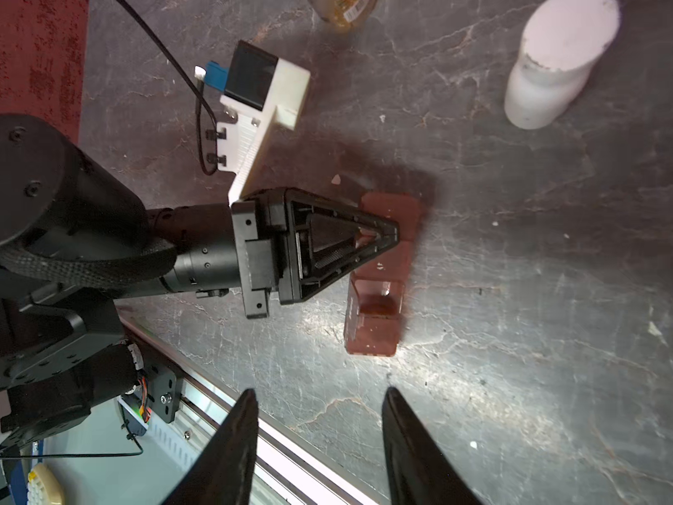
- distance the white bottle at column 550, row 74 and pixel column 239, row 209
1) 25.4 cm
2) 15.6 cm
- 2)
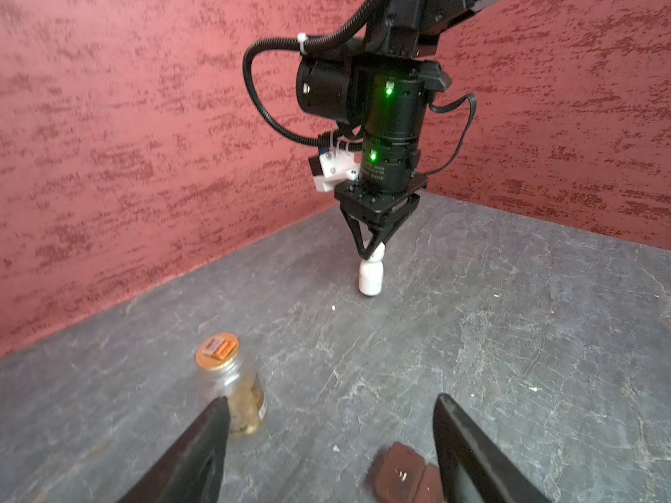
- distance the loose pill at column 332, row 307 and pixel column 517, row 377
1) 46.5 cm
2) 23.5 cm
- 2)
